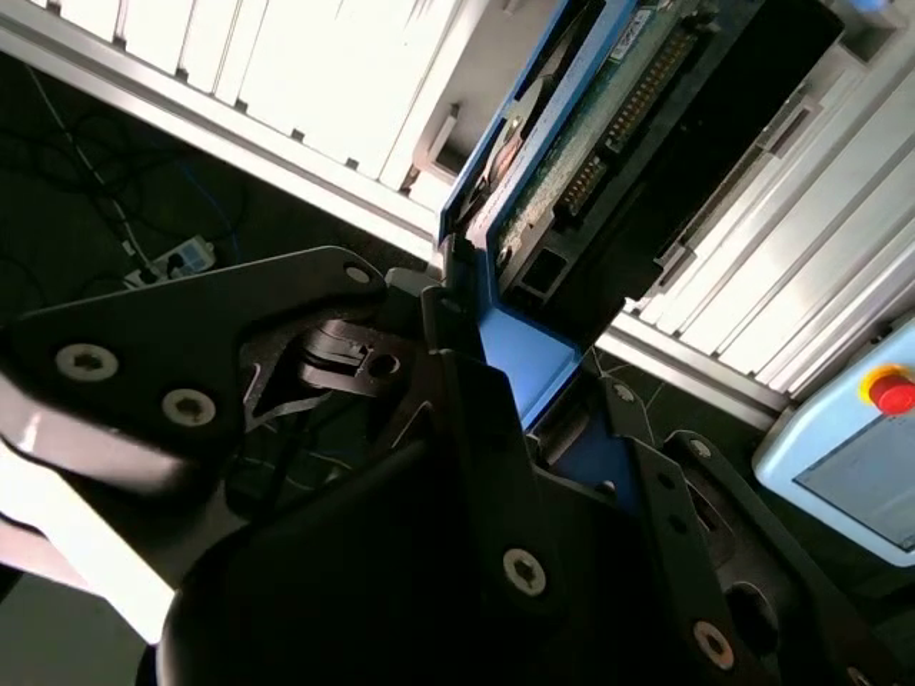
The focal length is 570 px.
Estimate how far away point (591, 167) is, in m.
0.12
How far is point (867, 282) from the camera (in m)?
0.42
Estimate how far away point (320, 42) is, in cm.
34.7
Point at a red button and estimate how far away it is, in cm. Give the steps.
Position in the image: (891, 392)
Endpoints: (892, 375), (892, 415)
Size in pixels = 415 - 375 = 40 px
Actual size ~ 3.0 cm
Distance = focal length * actual size / size in pixels = 570 * 3.0 / 40 = 42.8 cm
